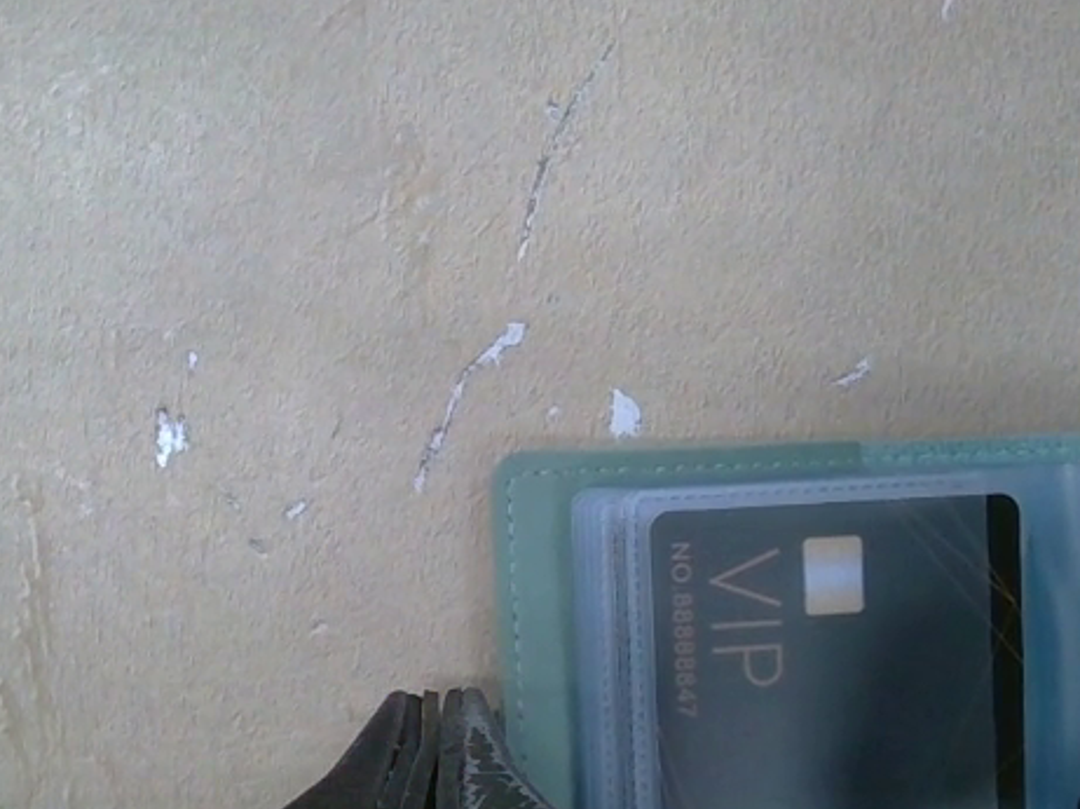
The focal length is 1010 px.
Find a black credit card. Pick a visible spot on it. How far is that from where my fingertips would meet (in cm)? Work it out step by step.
Where the fingertips would meet: at (440, 715), depth ≈ 14.8 cm
Black credit card: at (832, 606), depth ≈ 14.4 cm
Ahead = object depth − fingertip depth = 14.4 − 14.8 = -0.4 cm
Right of the fingertips ≈ 5.6 cm
Down from the fingertips ≈ -1.6 cm
Distance = √(ahead² + right² + down²) = √((-0.4)² + 5.6² + (-1.6)²) = 5.8 cm
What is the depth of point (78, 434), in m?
0.157
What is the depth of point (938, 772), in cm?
14.4
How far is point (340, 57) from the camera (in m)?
0.155
